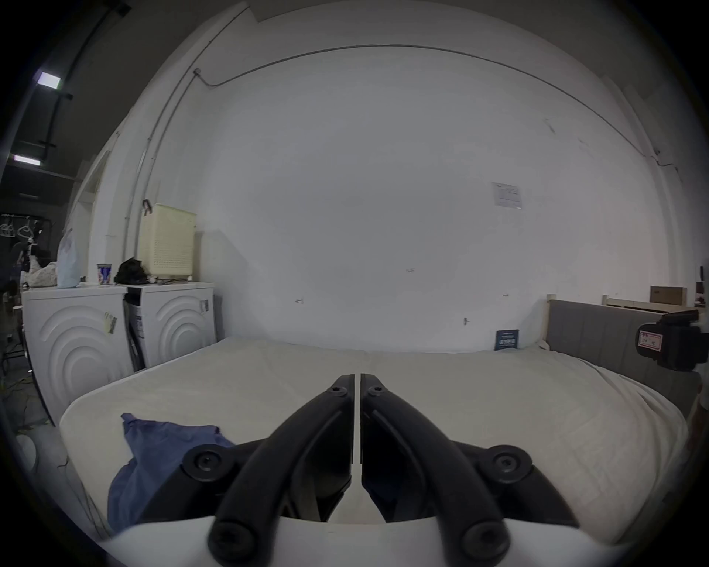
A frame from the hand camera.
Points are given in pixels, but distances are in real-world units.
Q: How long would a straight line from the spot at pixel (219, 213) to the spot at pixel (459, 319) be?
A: Just about 1.797 meters.
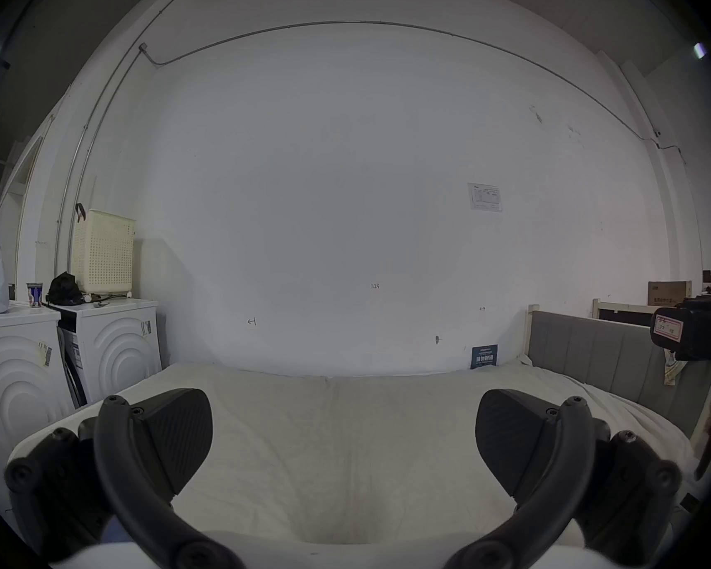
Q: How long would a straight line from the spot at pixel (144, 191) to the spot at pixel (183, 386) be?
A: Just about 1.382 meters.
